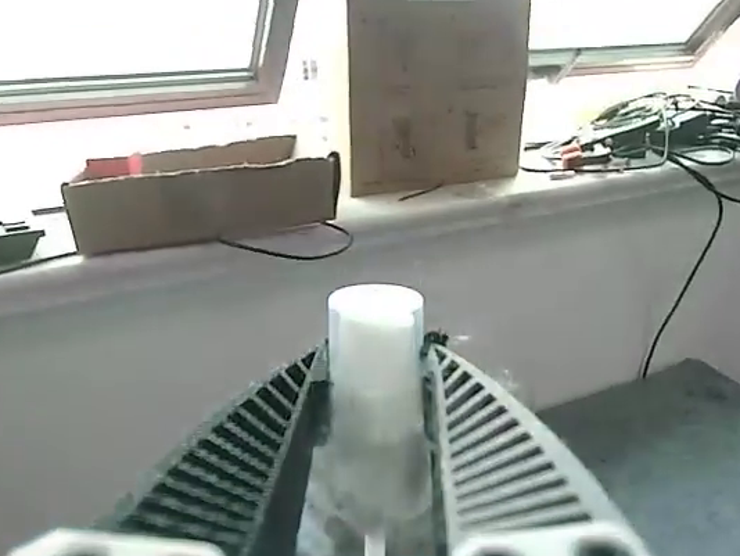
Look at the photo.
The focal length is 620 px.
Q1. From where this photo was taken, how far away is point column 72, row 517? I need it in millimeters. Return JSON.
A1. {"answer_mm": 484}

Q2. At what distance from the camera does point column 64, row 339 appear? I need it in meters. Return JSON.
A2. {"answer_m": 0.445}

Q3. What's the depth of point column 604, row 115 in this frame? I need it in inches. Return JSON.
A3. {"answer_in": 27.9}

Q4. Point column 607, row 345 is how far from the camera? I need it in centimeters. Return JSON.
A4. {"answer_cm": 70.4}

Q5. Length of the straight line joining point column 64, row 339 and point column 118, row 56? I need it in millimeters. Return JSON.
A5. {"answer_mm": 467}

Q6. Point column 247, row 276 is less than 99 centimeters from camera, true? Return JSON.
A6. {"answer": true}

